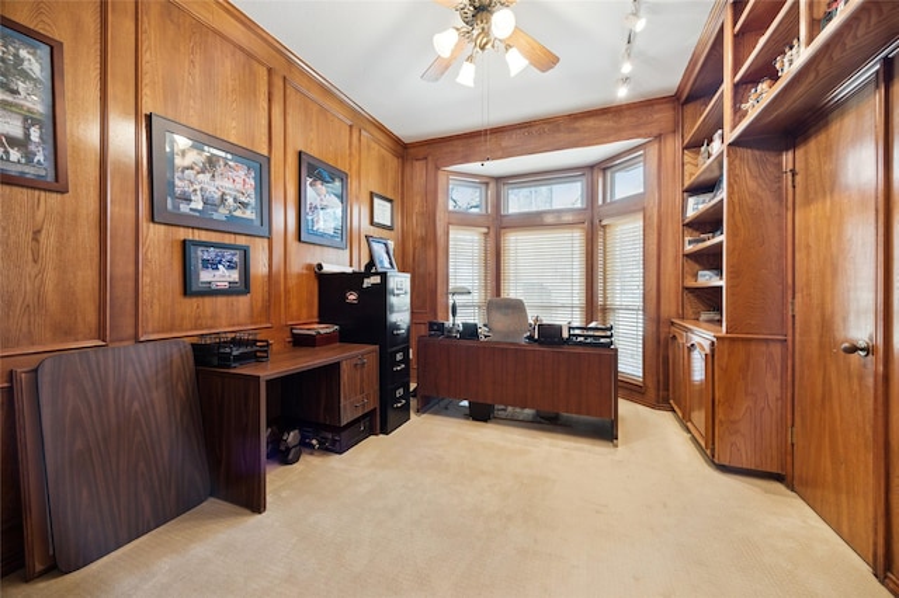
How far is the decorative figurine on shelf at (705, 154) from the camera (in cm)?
318.9
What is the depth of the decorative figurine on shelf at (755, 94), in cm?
216.8
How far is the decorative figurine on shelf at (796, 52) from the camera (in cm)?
176.8
